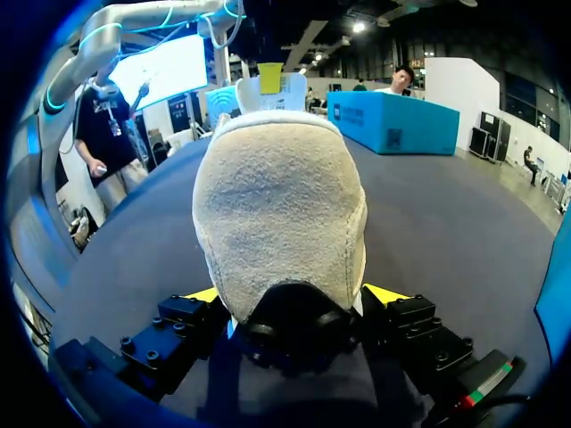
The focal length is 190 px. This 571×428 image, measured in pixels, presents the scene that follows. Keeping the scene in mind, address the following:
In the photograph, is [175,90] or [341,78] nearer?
[175,90]

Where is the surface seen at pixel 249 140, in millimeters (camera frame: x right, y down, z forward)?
(-17, -28, 62)

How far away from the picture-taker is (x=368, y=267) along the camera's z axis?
14.6 centimetres

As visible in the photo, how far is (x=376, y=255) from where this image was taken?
6.08 inches

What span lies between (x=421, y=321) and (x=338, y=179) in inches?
2.82

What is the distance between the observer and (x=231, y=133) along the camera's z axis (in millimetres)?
62

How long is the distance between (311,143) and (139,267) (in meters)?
0.23

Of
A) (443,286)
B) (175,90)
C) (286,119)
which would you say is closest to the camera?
(286,119)

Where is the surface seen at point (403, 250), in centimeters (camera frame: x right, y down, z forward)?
(9.9, 2.9, 15.5)

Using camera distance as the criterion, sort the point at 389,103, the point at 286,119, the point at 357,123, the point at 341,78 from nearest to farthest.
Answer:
the point at 286,119 < the point at 389,103 < the point at 357,123 < the point at 341,78

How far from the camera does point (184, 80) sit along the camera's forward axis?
1.17 meters

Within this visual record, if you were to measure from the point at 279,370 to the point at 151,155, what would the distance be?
3.24 meters

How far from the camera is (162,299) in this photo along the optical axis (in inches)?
4.95

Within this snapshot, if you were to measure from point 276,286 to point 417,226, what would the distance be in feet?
0.60

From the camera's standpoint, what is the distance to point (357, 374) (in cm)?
7.9

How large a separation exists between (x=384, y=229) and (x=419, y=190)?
12.4cm

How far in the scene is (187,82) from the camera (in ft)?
3.95

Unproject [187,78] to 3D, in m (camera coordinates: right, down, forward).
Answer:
(-1.051, -1.348, 1.174)

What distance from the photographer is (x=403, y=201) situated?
8.64 inches

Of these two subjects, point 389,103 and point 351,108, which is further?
point 351,108

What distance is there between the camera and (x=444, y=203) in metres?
0.21

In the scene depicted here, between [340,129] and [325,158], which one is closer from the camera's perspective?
[325,158]

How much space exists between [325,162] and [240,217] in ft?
0.12
